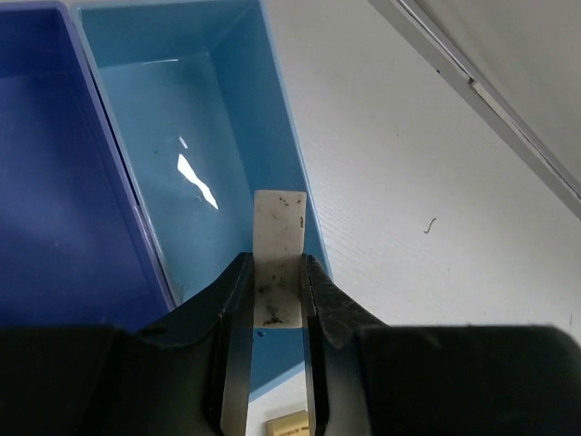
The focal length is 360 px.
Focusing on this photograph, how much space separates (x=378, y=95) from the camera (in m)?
0.28

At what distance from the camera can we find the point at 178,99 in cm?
20.6

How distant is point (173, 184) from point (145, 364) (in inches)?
6.92

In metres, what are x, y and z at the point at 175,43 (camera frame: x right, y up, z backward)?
(-0.056, 0.086, -0.178)

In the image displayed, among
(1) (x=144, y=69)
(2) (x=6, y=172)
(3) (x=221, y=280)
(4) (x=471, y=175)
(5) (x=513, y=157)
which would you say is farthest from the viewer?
(5) (x=513, y=157)

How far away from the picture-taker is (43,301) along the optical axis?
0.585 feet

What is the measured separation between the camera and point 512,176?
37.2cm

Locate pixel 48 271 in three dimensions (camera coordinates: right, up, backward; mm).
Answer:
(-120, -27, -179)

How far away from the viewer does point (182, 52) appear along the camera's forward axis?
196mm

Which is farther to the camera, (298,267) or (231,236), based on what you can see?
(231,236)

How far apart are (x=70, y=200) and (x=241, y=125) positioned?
0.10 metres

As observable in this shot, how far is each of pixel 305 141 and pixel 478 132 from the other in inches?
7.56

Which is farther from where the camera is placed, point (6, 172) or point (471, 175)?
point (471, 175)

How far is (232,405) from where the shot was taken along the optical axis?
0.08 meters

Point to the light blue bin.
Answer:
(178, 133)

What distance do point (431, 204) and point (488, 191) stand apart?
0.270 feet

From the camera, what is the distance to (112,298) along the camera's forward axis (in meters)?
0.19

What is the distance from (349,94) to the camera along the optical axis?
0.27m
